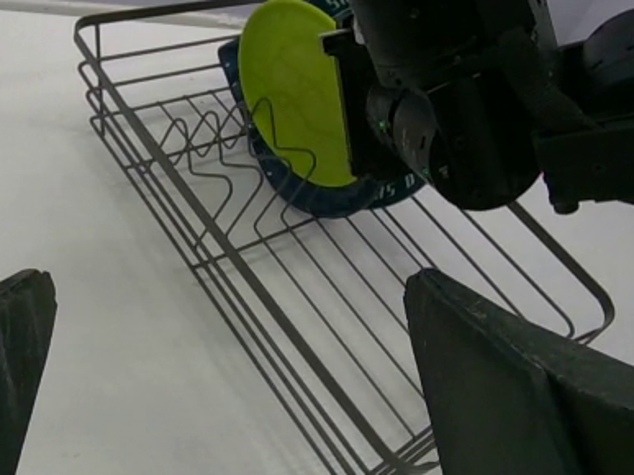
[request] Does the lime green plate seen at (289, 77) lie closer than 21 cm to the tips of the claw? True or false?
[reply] false
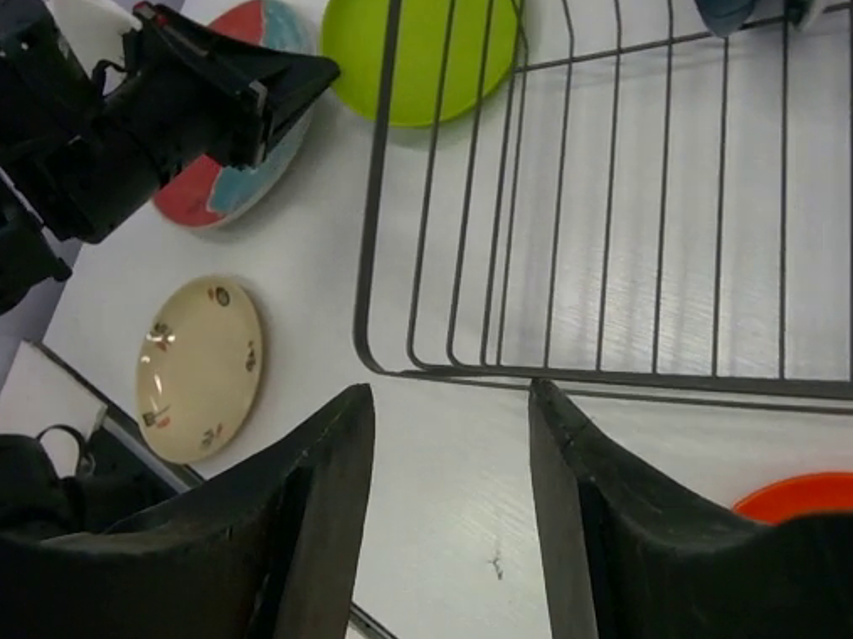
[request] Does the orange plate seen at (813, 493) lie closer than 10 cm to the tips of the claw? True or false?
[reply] false
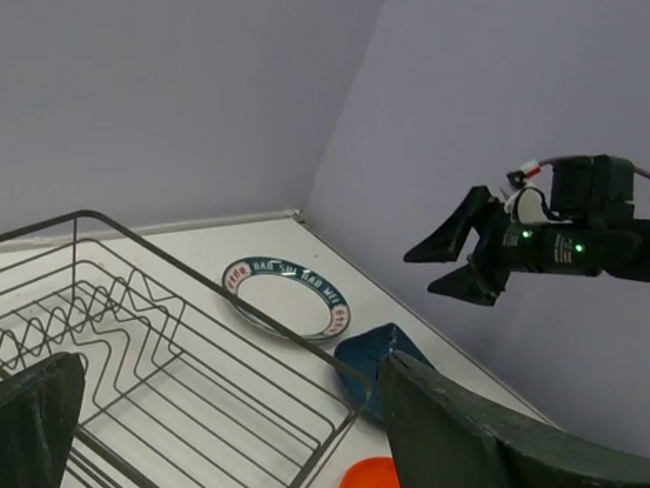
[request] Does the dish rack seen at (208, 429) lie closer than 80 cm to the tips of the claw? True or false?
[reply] true
